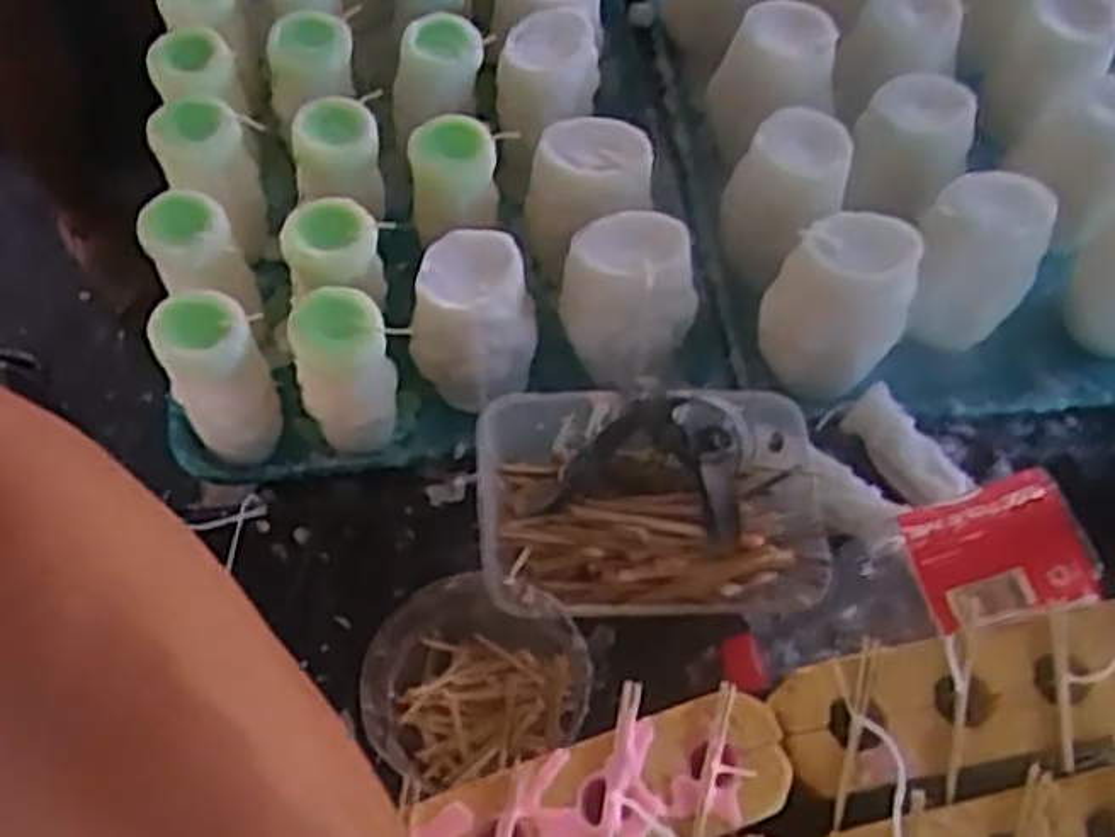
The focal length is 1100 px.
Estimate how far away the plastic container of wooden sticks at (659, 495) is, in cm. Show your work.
Edge pixels: (477, 508), (816, 499)
Actual size ≈ 17.5 cm
Apparent size = sqrt((816 - 477)^2 + (508 - 499)^2) = 339 px
Distance = focal length * actual size / apparent size = 1100 * 17.5 / 339 = 56.8 cm
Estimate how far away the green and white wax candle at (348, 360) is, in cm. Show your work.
Edge pixels: (326, 286), (365, 452)
Actual size ≈ 10.0 cm
Apparent size = sqrt((365 - 326)^2 + (452 - 286)^2) = 171 px
Distance = focal length * actual size / apparent size = 1100 * 10.0 / 171 = 64.3 cm
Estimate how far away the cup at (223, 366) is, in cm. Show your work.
Edge pixels: (185, 291), (256, 462)
Actual size ≈ 10.8 cm
Apparent size = sqrt((256 - 185)^2 + (462 - 291)^2) = 185 px
Distance = focal length * actual size / apparent size = 1100 * 10.8 / 185 = 64.2 cm
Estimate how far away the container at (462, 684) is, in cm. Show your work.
Edge pixels: (358, 684), (591, 684)
Actual size ≈ 11.3 cm
Apparent size = 591 - 358 = 233 px
Distance = focal length * actual size / apparent size = 1100 * 11.3 / 233 = 53.3 cm
